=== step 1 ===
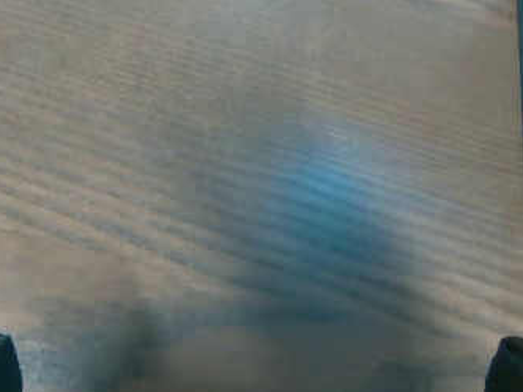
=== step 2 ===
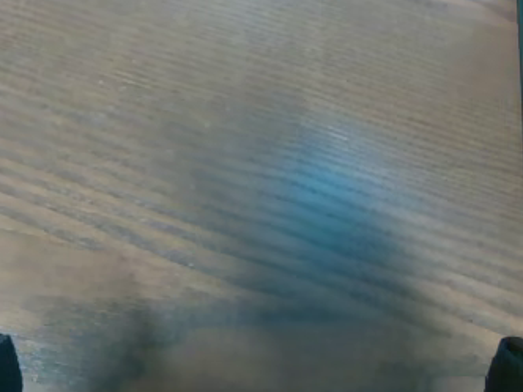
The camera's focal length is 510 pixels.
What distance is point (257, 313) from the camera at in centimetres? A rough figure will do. Approx. 19 cm.
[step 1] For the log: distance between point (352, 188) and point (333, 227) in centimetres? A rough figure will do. Approx. 2 cm.
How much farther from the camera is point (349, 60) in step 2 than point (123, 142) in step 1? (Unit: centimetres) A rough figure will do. 4 cm.
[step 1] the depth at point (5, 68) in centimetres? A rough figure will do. Approx. 21 cm.
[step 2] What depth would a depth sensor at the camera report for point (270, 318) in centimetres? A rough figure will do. Approx. 19 cm.
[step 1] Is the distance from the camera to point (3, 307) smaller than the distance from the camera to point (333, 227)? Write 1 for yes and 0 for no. 1
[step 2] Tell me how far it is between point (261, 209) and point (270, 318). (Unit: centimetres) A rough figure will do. Approx. 4 cm.
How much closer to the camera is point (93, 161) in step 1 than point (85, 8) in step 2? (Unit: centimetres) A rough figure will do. 3 cm.
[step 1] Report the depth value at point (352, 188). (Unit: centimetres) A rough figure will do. Approx. 22 cm.
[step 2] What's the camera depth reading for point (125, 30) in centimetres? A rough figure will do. Approx. 23 cm.
